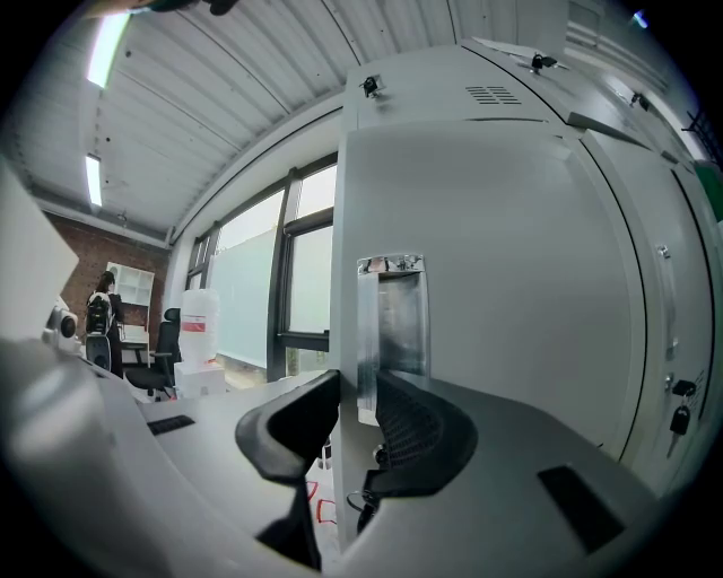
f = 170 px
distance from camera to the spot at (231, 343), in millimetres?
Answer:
1498 mm
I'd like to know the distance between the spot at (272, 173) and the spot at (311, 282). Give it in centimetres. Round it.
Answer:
129 cm
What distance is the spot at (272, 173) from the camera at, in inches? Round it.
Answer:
57 in
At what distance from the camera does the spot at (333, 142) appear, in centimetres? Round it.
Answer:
119 cm
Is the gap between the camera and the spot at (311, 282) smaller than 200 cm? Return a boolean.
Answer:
True
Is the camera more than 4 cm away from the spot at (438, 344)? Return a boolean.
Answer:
True
